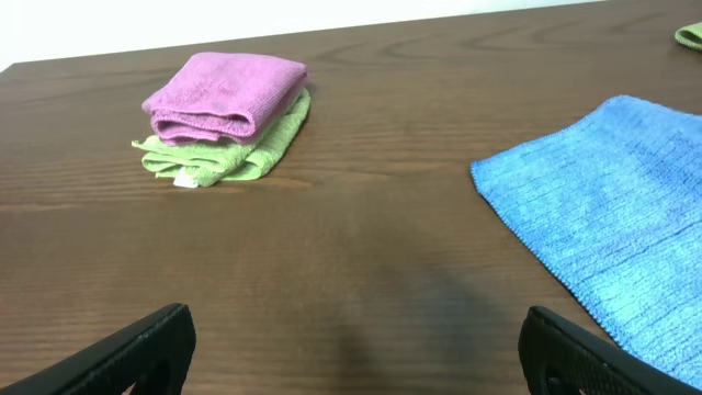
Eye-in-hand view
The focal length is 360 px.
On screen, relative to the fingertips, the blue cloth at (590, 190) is higher.
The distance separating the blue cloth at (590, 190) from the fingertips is 0.274 m.
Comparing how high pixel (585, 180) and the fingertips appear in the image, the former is higher.
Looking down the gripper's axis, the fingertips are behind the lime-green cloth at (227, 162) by 0.220 m.
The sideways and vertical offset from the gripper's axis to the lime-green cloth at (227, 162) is 0.109 m to the left and 0.036 m down.
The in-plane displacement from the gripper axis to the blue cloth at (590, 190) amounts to 0.192 m to the right and 0.048 m down.
